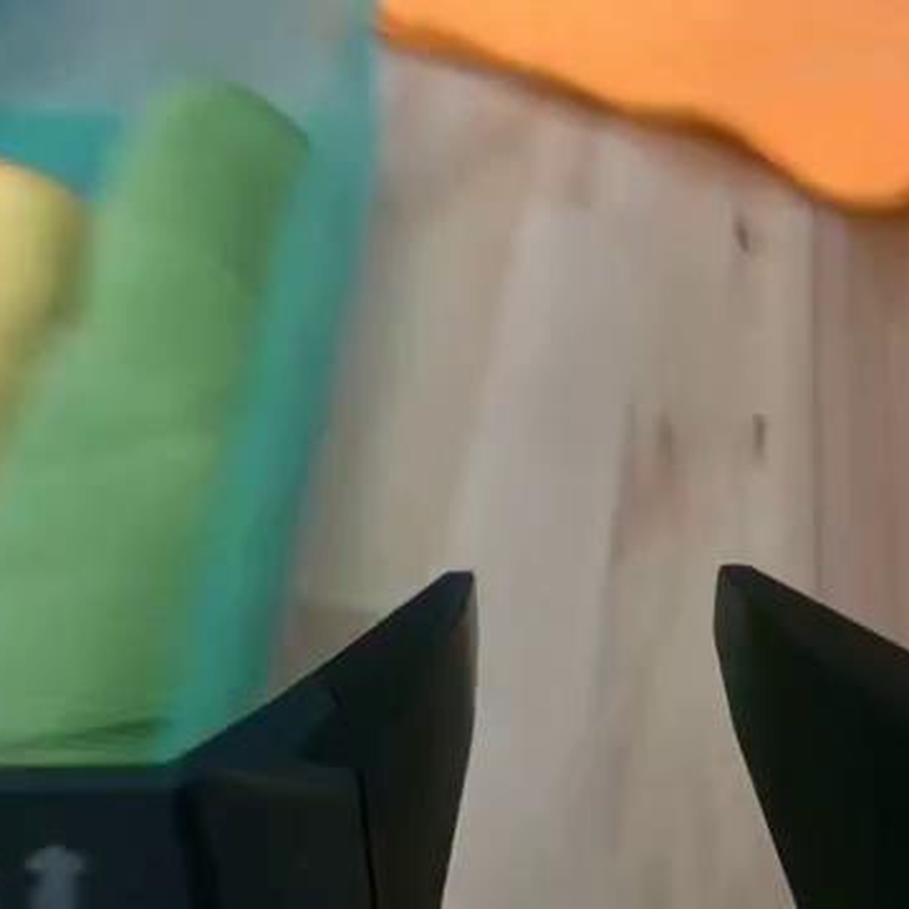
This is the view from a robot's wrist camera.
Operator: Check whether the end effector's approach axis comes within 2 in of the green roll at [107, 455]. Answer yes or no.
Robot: no
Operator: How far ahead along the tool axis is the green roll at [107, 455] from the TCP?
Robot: 5.6 cm
